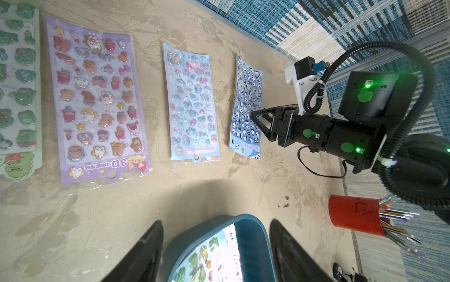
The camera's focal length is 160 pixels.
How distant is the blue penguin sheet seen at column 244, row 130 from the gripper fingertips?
approximately 0.259 m

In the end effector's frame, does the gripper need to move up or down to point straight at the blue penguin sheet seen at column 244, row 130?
down

